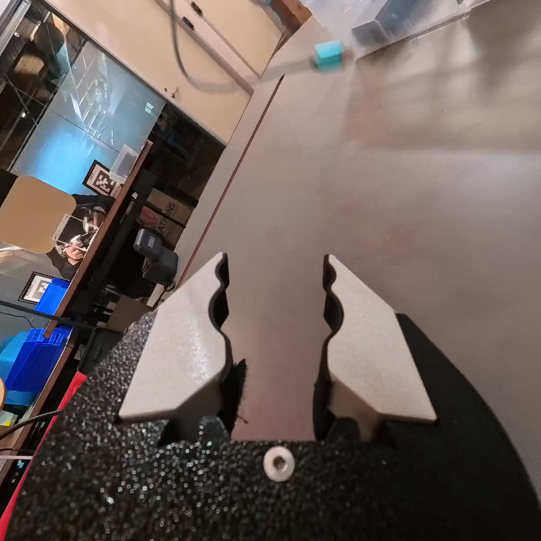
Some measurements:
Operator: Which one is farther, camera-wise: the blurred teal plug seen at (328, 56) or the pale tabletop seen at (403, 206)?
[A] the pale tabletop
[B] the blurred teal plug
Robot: B
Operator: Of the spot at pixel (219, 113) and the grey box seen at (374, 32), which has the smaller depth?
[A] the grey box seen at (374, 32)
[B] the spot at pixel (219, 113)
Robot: A
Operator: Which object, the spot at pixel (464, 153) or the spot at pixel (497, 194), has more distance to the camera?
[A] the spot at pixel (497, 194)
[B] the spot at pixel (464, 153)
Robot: B
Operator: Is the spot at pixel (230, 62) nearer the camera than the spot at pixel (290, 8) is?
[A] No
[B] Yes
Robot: A
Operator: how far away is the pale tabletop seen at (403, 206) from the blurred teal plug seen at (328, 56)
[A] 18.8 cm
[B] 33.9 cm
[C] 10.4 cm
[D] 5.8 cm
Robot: B
